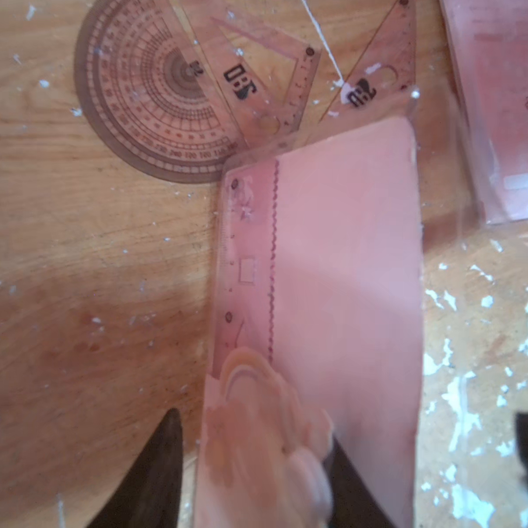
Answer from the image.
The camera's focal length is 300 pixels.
How far ahead of the fingertips, along the approach axis, is the pink plastic ruler-set pouch @ (517, 42) (cm)? Return JSON. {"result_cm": 13}
In the end effector's frame, what is the left/right and up/down move toward the pink plastic ruler-set pouch @ (517, 42) (cm)? Return JSON. Count left and up as positive. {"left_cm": -16, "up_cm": 11}
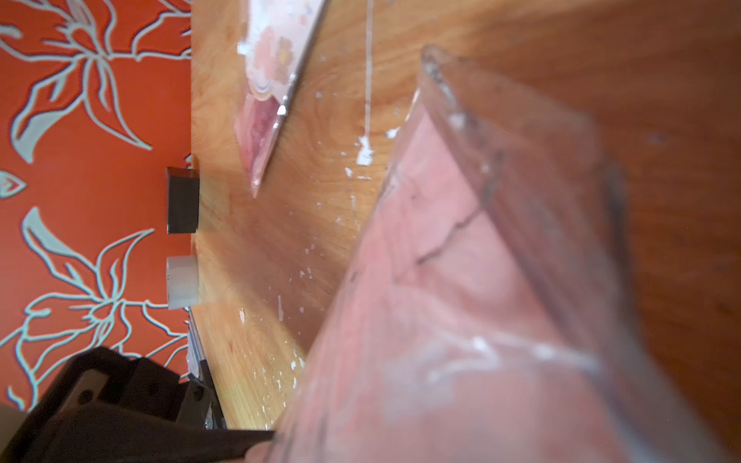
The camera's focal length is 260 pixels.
How far ahead of the fingertips, along the approach axis, is the pink pouch @ (274, 47) (cm)? Return JSON. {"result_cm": 14}
In the end effector's frame, what is the left/right and up/down move toward the pink pouch @ (274, 47) (cm)? Return JSON. Positive means left and up. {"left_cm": 6, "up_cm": 11}
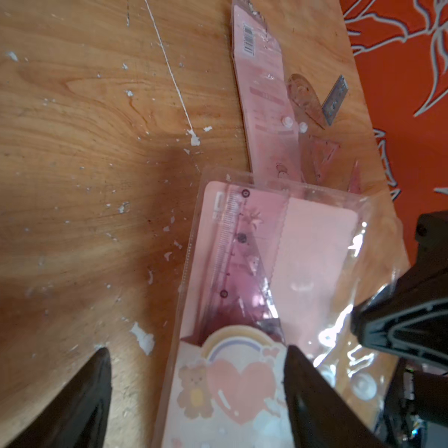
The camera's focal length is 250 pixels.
How far ahead of the fingertips, along the approach axis, is the ruler set pouch @ (277, 240) (cm)? Return JSON. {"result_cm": 4}
In the end effector's frame, what is the left/right and up/down move toward the ruler set pouch @ (277, 240) (cm)? Return JSON. Positive means left and up. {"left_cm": -4, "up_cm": 2}
